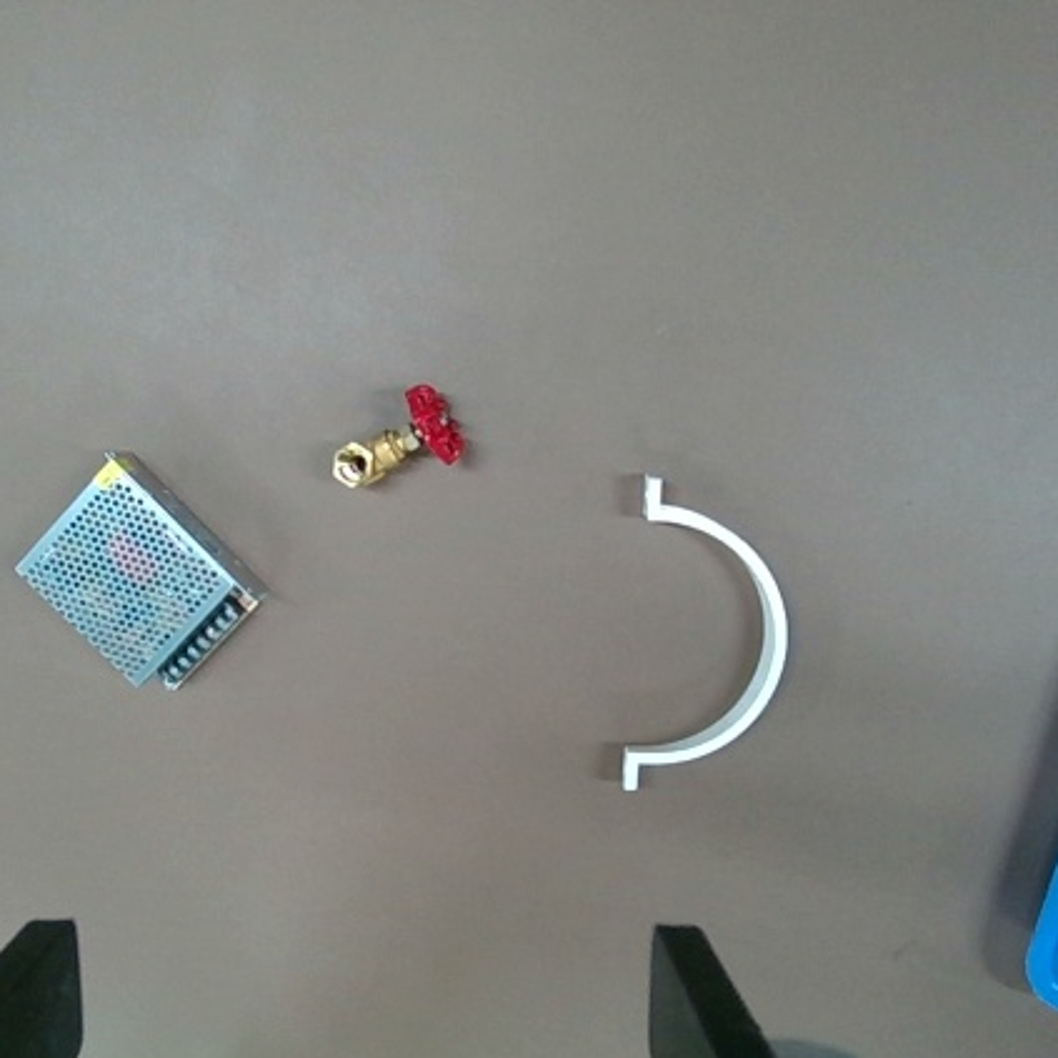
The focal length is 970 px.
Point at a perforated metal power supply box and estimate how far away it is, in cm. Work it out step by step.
Pixel: (126, 564)
Edge pixels: (69, 508), (214, 649)
Span in pixels = sqrt((214 - 69)^2 + (649 - 508)^2) = 202 px
Real span ≈ 12.7 cm
Distance from the camera = focal length * real span / span in pixels = 970 * 12.7 / 202 = 61.0 cm
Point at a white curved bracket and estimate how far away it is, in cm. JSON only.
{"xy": [744, 714], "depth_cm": 60.2}
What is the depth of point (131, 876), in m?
0.69
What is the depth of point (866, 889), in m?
0.64
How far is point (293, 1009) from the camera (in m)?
0.70
